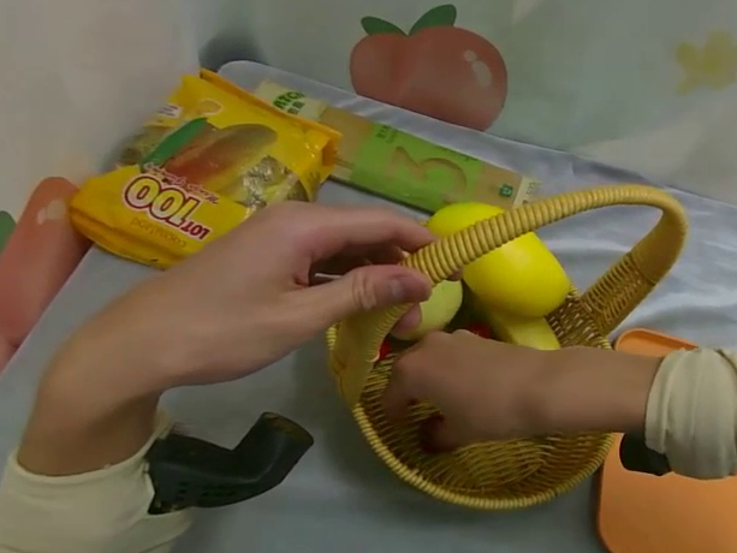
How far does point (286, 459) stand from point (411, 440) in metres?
0.176

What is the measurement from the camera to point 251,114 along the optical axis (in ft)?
1.583

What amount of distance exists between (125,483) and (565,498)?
31.3cm

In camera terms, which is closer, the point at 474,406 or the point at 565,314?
the point at 474,406

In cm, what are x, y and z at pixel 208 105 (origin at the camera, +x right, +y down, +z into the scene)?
(-11.7, -14.3, 48.0)

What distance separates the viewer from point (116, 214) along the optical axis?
0.462m

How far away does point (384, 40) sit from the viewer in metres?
0.556

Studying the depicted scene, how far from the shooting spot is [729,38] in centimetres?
44.3

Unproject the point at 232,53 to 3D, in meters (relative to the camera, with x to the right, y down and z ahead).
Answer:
(-0.135, -0.256, 0.652)

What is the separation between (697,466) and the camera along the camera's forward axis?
236mm

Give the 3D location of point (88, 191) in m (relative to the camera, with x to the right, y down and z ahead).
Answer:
(-0.195, -0.066, 0.465)

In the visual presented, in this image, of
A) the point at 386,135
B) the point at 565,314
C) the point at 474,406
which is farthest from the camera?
the point at 386,135

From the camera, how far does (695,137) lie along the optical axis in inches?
21.12

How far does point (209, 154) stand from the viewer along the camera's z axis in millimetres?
460

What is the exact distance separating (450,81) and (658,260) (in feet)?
1.112

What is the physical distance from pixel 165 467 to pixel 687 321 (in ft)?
1.511

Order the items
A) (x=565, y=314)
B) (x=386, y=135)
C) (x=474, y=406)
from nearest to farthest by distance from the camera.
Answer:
(x=474, y=406) < (x=565, y=314) < (x=386, y=135)

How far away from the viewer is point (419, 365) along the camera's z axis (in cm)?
31.6

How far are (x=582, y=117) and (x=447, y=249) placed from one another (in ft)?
1.313

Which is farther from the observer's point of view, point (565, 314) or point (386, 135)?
point (386, 135)

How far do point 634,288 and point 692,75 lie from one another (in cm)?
26.4

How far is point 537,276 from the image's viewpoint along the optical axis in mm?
418
